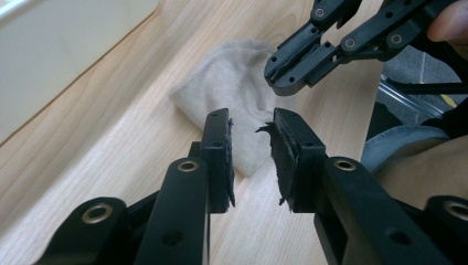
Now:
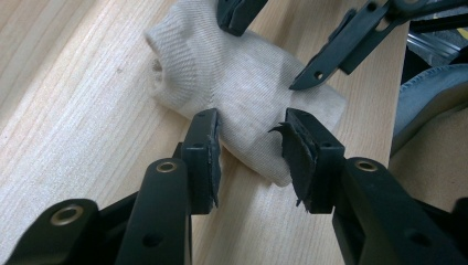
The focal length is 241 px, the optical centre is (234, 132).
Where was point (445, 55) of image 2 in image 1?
[430, 116]
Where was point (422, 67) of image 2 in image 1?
[393, 124]
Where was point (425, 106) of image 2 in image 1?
[393, 153]
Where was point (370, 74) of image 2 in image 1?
[348, 124]
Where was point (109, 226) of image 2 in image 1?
on the gripper
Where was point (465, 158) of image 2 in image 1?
[413, 192]
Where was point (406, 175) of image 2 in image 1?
hidden
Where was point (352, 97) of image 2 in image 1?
[334, 138]
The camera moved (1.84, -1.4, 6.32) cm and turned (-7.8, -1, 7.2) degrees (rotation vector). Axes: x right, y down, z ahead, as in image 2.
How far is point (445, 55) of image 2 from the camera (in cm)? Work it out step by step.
Same point in image 1: (430, 116)
Lens distortion: small
Without the rotation = (430, 116) rotated by (7.8, 1, -7.2) degrees = (437, 56)
Shift in x = 437 − 445 = -8 px, too small to triangulate
Depth by eye ≈ 96.9 cm
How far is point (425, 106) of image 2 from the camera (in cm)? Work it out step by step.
Same point in image 1: (393, 153)
Lens distortion: small
Without the rotation = (393, 153) rotated by (7.8, 1, -7.2) degrees = (399, 100)
Shift in x = 399 − 425 = -26 px
Pixels from centre = 399 − 234 = 165 px
Depth = (focal length × move right − pixels from centre × move ahead) ÷ shift = (241 × 1.84 − 165 × 6.32) ÷ (-26) = (443.44 − 1042.8) ÷ (-26) = -599.36 ÷ (-26) = 23.1 cm
